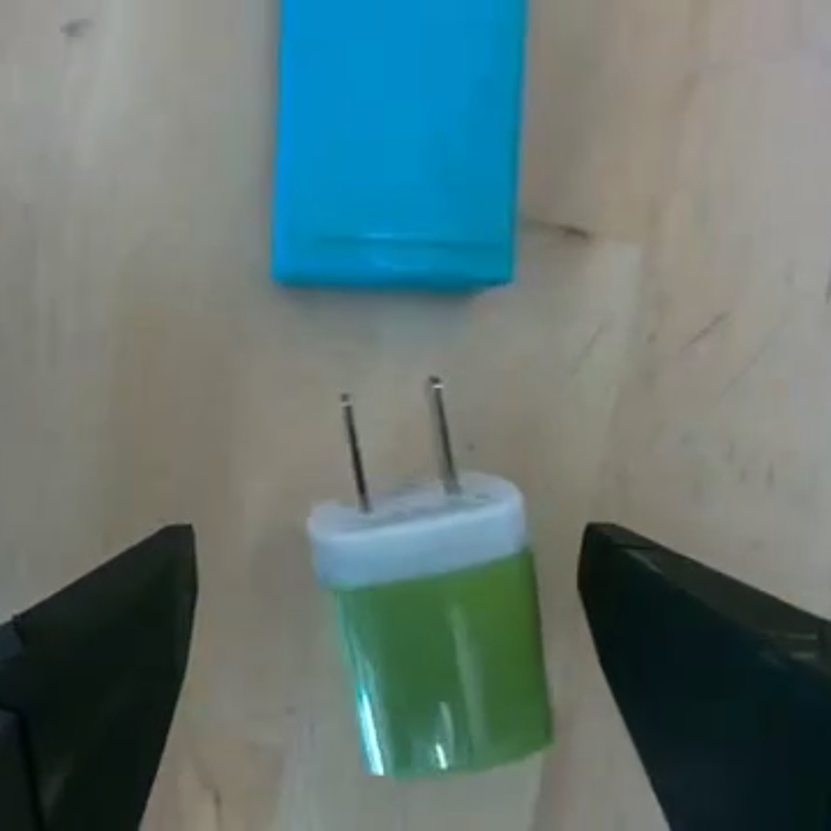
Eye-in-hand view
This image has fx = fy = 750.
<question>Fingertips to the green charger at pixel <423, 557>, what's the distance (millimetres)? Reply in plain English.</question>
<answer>Roughly 21 millimetres.</answer>
